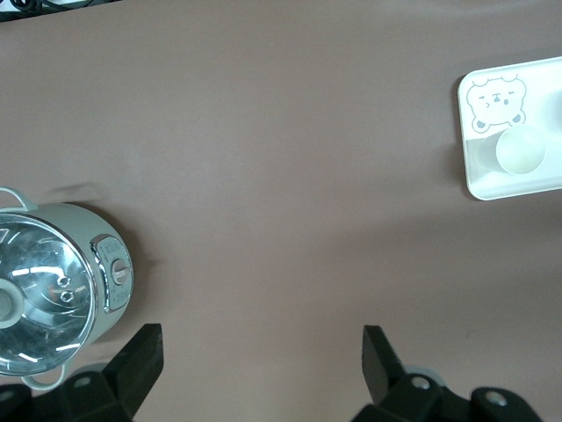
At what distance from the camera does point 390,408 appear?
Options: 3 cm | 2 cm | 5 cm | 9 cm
9 cm
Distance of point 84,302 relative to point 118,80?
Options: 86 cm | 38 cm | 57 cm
38 cm
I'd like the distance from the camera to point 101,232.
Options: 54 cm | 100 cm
54 cm
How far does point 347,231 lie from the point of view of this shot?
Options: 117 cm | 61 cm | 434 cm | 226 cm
61 cm
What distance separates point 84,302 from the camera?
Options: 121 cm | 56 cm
56 cm
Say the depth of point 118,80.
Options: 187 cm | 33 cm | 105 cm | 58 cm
58 cm
